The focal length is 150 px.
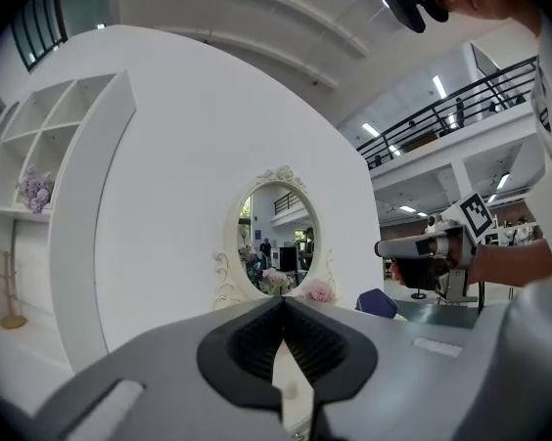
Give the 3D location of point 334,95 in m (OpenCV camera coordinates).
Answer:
(1.729, -3.856, 3.585)

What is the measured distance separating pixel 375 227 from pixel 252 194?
1107mm

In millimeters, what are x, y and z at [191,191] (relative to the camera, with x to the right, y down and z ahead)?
(-369, -131, 595)

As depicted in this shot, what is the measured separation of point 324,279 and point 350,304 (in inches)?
13.31

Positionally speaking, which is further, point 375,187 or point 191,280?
point 375,187

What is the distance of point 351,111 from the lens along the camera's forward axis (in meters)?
3.865

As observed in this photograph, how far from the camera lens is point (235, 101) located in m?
0.782

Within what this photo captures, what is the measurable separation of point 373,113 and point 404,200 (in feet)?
10.160

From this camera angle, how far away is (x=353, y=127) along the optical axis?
4357 millimetres

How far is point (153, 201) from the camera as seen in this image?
52.1cm

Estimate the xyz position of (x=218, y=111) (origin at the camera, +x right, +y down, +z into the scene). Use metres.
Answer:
(-0.329, -0.624, 0.719)

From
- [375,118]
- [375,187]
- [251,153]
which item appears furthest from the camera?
[375,118]

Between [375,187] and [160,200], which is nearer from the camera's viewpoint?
[160,200]

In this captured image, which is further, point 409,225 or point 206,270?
point 409,225

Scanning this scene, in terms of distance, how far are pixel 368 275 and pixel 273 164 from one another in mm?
1045

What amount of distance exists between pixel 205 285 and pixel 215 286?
4.5 centimetres

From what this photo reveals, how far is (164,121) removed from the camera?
585 millimetres

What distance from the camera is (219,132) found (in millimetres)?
699

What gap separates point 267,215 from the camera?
771mm

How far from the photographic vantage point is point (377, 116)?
3655 millimetres

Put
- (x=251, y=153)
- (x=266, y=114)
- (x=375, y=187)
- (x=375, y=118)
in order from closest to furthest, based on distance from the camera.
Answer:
(x=251, y=153) < (x=266, y=114) < (x=375, y=187) < (x=375, y=118)

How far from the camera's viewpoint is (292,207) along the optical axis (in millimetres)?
854

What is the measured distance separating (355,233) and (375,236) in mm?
319
